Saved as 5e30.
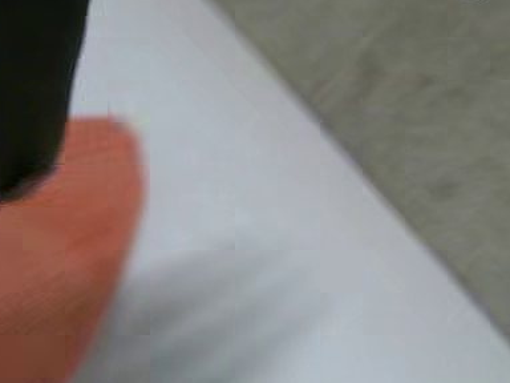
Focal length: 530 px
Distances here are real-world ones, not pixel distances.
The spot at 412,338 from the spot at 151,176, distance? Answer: Roughly 29.3 centimetres.
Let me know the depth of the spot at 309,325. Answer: Roughly 43.2 centimetres.
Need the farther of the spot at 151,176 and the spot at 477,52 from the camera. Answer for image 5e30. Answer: The spot at 477,52.
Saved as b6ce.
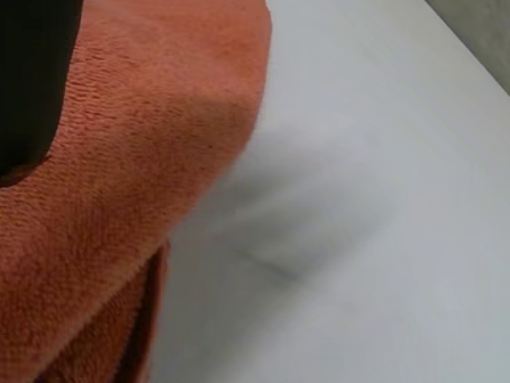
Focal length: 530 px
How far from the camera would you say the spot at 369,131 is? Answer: Roughly 39.5 centimetres.
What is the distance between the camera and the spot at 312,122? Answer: Roughly 36.1 centimetres.
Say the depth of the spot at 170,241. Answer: Roughly 25.0 centimetres.
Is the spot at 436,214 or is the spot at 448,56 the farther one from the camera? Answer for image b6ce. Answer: The spot at 448,56.
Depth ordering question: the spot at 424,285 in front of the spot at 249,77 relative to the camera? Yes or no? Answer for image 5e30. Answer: Yes.
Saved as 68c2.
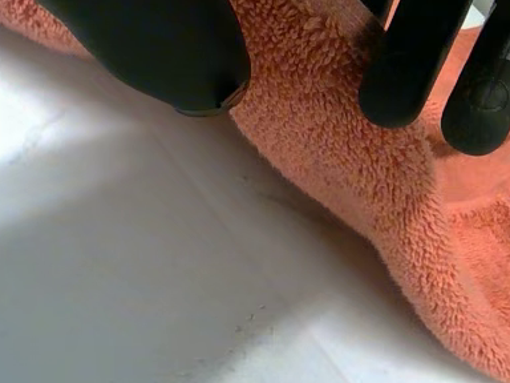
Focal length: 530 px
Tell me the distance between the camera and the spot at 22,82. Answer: Roughly 17.9 centimetres.
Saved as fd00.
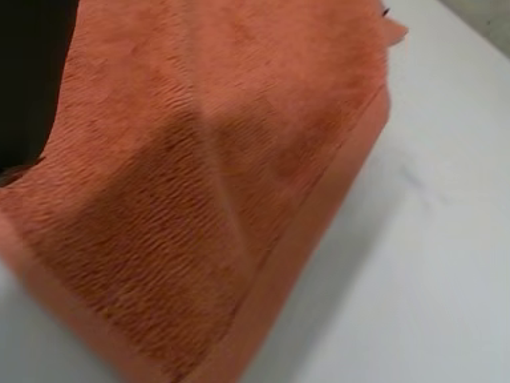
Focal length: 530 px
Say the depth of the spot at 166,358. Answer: Roughly 16.6 centimetres.
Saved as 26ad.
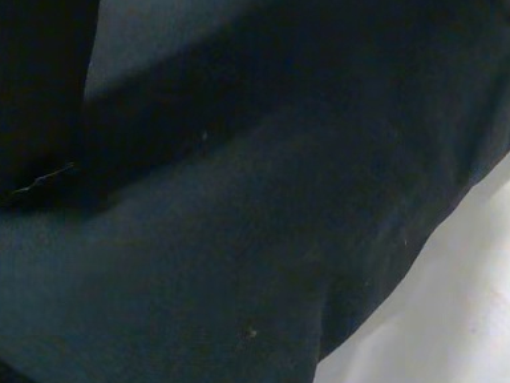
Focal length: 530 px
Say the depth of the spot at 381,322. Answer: Roughly 15.6 centimetres.
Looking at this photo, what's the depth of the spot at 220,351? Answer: Roughly 9.5 centimetres.
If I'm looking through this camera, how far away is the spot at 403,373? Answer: Roughly 14.7 centimetres.
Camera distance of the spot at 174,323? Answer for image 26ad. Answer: Roughly 9.6 centimetres.
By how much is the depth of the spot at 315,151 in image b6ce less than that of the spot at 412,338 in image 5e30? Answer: 16.9 centimetres.
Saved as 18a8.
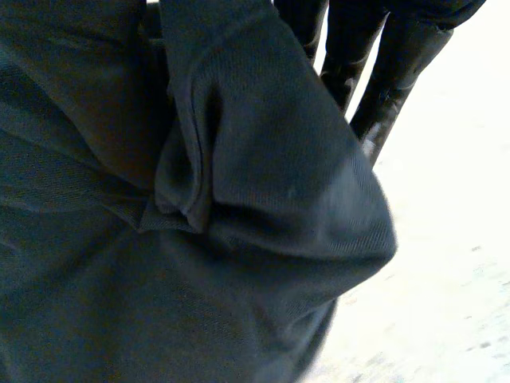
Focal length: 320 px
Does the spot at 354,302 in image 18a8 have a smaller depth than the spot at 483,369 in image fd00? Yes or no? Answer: No.
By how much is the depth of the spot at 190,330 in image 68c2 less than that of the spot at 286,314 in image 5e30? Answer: 26.4 centimetres.
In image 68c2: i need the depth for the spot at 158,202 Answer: Roughly 18.0 centimetres.
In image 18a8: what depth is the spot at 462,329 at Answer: Roughly 44.0 centimetres.
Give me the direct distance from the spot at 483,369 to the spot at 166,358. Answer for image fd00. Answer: Roughly 14.3 centimetres.
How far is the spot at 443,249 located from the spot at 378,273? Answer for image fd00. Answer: Roughly 5.5 centimetres.
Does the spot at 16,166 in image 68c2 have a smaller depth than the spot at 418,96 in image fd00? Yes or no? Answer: Yes.
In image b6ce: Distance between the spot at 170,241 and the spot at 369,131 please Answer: Roughly 20.4 centimetres.
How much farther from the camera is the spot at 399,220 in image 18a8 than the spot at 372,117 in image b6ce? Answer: 6.9 centimetres.
